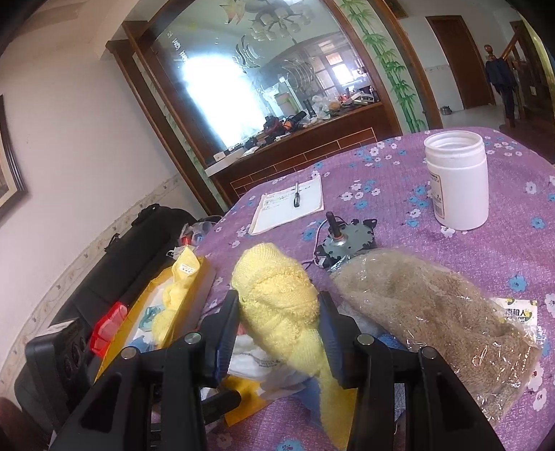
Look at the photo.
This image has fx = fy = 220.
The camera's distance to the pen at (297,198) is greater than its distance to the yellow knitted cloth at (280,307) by 0.405 m.
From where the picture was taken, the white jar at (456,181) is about 0.182 m away.
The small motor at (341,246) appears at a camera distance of 0.225 m.
